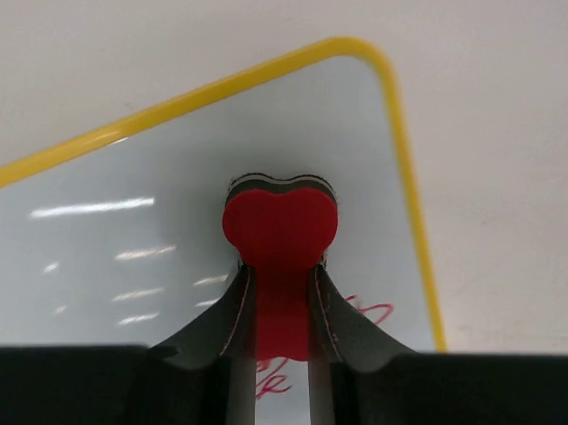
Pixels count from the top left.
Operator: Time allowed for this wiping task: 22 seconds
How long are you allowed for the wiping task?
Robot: You are allowed 22 seconds for the wiping task.
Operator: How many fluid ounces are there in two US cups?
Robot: There are 16 US fluid ounces in two US cups.
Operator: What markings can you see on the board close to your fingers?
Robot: There are red, looping scribbles on the board.
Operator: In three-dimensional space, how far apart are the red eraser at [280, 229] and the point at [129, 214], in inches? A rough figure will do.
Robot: roughly 7 in
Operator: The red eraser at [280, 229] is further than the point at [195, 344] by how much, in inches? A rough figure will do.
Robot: roughly 2 in
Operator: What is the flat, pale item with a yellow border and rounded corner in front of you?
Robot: A whiteboard
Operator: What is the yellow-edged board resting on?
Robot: A pale, light-coloured surface
